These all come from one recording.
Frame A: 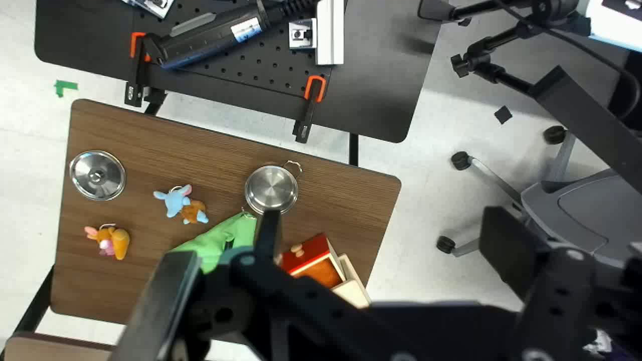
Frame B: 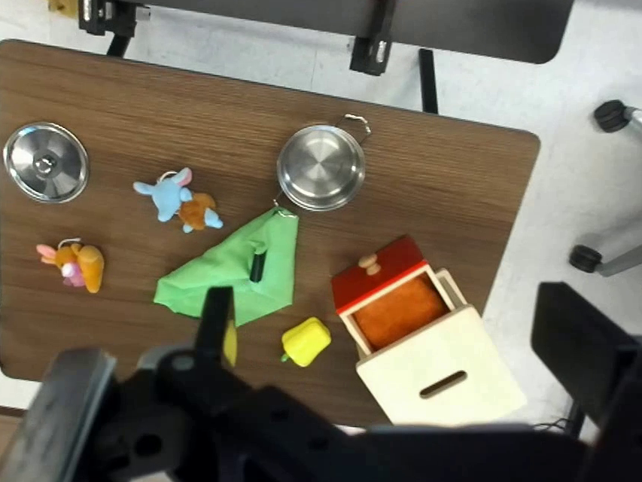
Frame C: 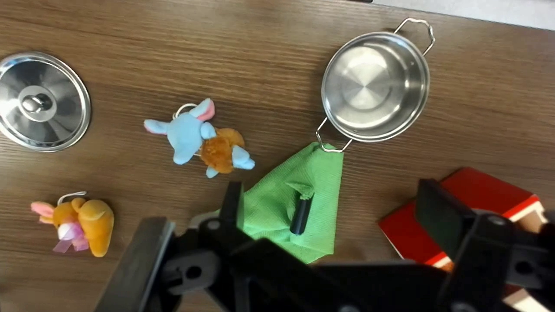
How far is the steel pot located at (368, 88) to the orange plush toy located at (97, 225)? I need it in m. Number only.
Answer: 0.308
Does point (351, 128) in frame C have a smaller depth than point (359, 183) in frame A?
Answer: Yes.
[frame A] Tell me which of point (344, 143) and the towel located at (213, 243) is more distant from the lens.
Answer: point (344, 143)
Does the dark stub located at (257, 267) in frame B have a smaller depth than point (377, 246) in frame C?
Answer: No.
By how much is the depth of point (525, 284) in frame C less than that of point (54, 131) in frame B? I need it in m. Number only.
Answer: 0.510
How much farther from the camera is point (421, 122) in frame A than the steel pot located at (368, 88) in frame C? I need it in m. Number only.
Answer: 1.016
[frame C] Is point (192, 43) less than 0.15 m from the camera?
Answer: No.
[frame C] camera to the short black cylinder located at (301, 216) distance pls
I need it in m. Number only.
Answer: 0.316
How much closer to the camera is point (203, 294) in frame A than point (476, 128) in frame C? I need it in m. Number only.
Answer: 0.228
